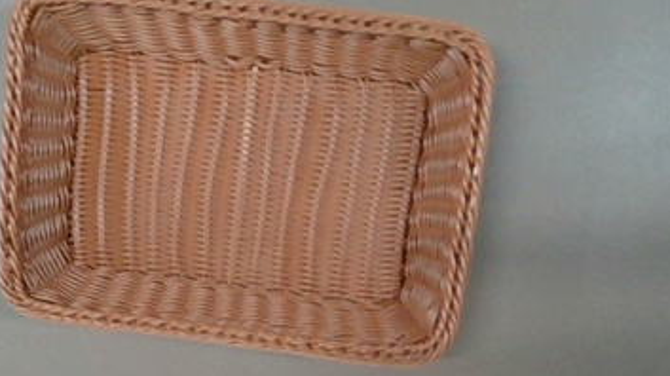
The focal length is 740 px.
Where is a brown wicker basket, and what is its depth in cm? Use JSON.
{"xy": [241, 171], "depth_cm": 58.6}
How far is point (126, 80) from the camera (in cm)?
57.9
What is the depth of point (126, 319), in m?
0.56
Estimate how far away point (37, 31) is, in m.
0.53
